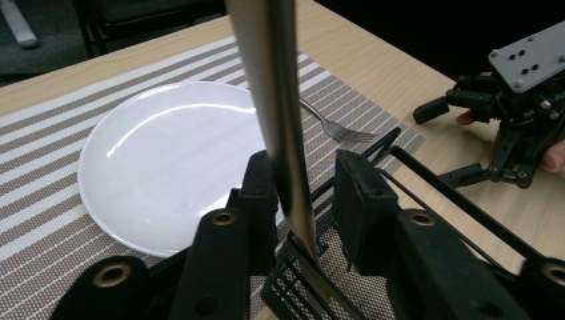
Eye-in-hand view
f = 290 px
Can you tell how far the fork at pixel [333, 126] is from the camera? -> 13.3 in
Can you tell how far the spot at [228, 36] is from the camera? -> 16.8 in
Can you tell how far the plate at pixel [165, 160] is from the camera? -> 10.8 in
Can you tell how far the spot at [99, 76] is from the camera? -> 13.3 in
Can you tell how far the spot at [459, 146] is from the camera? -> 13.9 in
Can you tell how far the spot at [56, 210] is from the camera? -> 9.3 in
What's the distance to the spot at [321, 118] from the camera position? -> 13.4 in
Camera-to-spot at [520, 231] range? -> 11.4 in
